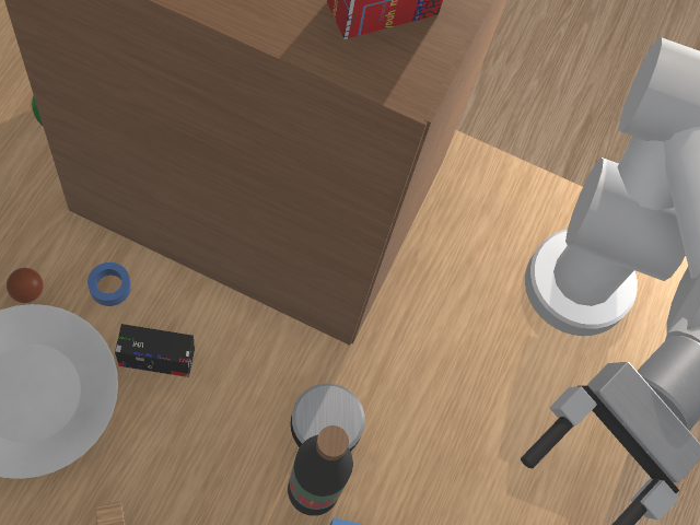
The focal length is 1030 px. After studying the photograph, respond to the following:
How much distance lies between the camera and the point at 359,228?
0.981 meters

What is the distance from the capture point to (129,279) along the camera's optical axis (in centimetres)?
123.9

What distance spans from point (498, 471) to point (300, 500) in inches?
9.79

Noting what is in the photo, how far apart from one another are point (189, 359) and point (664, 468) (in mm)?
532

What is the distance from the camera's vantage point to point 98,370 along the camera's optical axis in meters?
1.195

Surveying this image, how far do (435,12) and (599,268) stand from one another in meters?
0.467

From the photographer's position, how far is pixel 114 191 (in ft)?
3.840

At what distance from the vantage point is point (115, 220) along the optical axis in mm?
1245

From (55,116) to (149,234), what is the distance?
217mm

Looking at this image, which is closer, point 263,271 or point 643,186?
point 643,186

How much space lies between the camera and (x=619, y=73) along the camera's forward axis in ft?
8.483

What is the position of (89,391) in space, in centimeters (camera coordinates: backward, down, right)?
(-118.9, 15.0, -30.5)

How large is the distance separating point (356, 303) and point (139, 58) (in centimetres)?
38.5

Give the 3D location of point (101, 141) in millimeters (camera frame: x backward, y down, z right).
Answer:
(-1070, -127, -261)

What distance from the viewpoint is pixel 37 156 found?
4.304ft

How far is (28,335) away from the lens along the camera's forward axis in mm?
1208

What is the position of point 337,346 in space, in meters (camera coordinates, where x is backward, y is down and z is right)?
(-1.255, 0.102, -0.015)

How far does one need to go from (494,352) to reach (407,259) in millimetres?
161

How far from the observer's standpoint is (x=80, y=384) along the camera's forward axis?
119.5 centimetres
